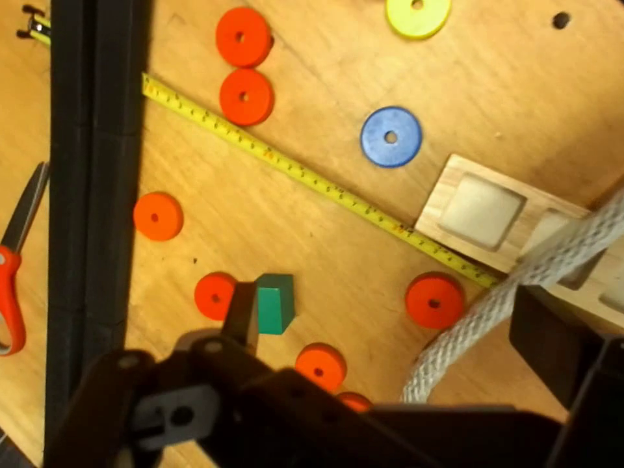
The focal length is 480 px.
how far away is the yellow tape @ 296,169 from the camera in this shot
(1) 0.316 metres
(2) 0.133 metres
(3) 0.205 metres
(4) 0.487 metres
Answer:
(1)
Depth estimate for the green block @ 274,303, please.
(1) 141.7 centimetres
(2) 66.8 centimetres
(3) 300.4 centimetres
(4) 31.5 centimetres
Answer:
(4)
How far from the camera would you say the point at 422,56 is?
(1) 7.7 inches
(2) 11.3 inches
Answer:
(2)
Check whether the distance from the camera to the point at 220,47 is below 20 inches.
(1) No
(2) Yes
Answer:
(2)
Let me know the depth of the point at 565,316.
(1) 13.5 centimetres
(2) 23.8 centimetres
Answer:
(1)
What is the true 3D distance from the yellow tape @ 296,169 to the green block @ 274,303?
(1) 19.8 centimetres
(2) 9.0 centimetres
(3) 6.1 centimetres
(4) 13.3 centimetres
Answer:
(2)
